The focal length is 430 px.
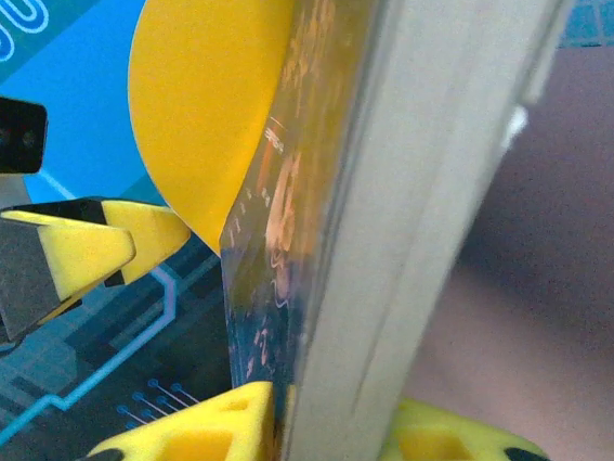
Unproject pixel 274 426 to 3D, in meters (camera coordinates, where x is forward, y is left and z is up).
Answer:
(0.082, 0.006, -0.039)

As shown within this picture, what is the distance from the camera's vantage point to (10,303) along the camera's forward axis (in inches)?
7.51

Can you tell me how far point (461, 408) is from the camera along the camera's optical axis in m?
0.11

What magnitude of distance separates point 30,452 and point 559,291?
0.88 m

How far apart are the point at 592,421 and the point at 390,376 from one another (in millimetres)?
69

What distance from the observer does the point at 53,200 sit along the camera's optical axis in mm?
582

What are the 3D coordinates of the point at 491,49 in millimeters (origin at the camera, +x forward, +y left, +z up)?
(43, -18, 18)

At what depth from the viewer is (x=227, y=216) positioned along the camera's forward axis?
26.1 cm

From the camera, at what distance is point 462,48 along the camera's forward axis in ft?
0.14

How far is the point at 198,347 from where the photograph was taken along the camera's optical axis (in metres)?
0.74

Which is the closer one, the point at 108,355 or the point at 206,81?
the point at 206,81

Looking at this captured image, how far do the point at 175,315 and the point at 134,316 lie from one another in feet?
0.21

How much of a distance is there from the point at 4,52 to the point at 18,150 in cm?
37.6

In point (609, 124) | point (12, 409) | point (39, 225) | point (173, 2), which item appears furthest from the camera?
point (12, 409)

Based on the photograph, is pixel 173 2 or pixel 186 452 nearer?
pixel 186 452

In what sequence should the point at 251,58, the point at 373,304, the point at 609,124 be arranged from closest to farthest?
the point at 373,304 < the point at 609,124 < the point at 251,58

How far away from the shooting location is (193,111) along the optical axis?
23.4 centimetres

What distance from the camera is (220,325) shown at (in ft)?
2.44

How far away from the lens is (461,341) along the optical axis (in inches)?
4.93

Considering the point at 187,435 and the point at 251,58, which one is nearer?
the point at 187,435

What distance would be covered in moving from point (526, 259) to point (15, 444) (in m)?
0.87

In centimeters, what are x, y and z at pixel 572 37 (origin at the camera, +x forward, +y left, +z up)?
(40.8, -25.3, 18.3)
